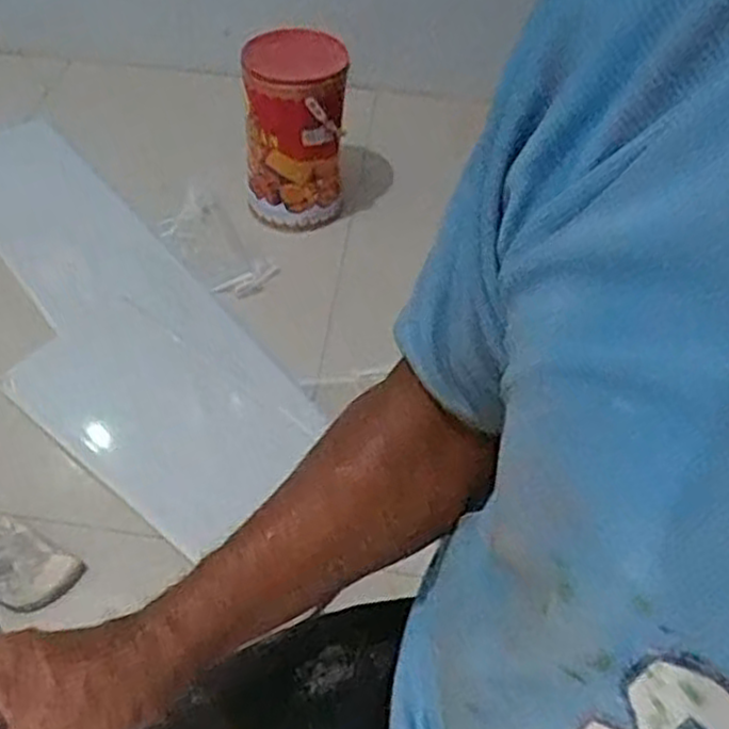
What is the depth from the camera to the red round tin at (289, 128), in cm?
118.8
